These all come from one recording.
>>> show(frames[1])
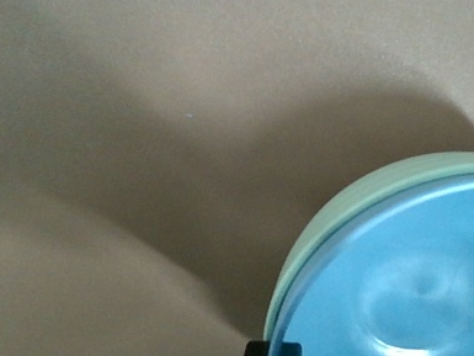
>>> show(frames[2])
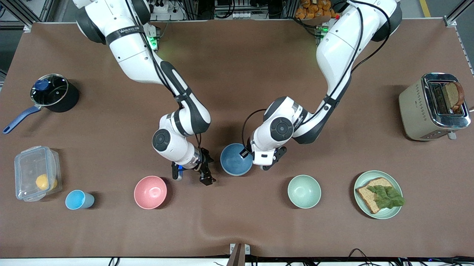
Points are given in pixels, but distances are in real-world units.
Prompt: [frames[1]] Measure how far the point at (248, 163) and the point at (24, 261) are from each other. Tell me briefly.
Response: approx 0.100 metres

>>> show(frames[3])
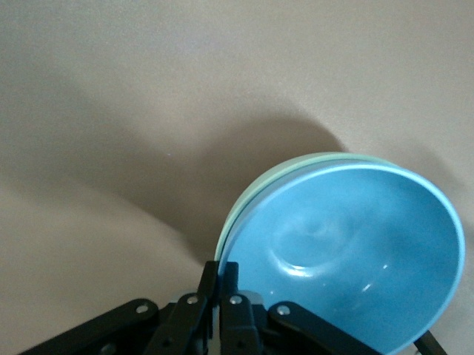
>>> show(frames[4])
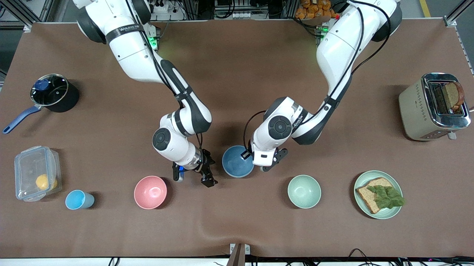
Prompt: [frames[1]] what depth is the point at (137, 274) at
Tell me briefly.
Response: 0.204 metres, roughly.

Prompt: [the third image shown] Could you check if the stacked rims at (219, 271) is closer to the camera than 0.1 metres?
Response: No

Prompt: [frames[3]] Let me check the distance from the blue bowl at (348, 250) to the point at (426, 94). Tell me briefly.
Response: Roughly 0.116 metres.

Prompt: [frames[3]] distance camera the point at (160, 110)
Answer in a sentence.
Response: It's 0.175 metres away.

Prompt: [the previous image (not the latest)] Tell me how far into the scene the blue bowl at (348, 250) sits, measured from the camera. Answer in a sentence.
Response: I'd say 0.196 metres.

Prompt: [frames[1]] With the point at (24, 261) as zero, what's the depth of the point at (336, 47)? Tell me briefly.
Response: About -0.032 metres.

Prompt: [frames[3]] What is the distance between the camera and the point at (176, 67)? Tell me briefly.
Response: Looks like 0.168 metres.

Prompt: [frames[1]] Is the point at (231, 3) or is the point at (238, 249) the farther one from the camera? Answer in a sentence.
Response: I'd go with the point at (238, 249).

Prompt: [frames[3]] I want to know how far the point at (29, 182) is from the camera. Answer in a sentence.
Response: I'd estimate 0.181 metres.

